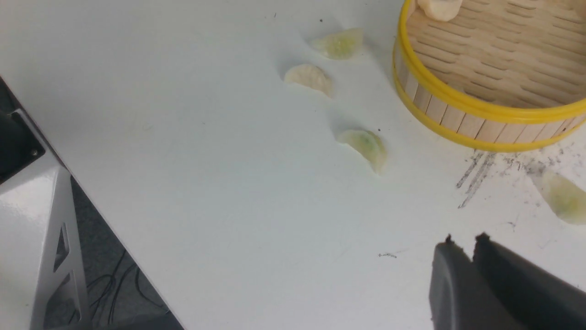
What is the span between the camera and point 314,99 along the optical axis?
492mm

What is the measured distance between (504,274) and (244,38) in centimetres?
51.3

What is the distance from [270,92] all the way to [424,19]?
197 millimetres

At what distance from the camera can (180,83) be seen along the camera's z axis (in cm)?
52.4

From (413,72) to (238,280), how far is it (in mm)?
272

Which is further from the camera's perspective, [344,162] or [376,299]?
[344,162]

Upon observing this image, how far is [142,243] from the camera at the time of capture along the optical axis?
1.418 ft

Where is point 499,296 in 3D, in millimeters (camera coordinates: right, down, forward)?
(42, 27, 90)

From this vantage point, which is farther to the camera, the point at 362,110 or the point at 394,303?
the point at 362,110

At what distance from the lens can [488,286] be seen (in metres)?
0.093

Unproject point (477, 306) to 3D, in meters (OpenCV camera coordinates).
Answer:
(0.035, 0.027, 0.083)

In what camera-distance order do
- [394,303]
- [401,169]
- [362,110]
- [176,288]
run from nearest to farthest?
[394,303] → [176,288] → [401,169] → [362,110]

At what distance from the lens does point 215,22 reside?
1.867 ft

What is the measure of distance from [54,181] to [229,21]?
0.300 m

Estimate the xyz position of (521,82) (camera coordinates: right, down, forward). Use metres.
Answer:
(0.229, -0.095, 0.436)

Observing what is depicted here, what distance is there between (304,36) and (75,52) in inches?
12.34

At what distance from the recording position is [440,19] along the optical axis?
1.576 feet

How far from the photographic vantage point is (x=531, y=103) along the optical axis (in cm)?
42.2

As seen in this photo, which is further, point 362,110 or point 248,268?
point 362,110

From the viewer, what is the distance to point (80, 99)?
531 mm

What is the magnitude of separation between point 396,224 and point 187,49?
35.5 centimetres

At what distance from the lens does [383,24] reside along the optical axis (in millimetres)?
535

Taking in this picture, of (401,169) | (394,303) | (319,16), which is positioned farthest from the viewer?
(319,16)
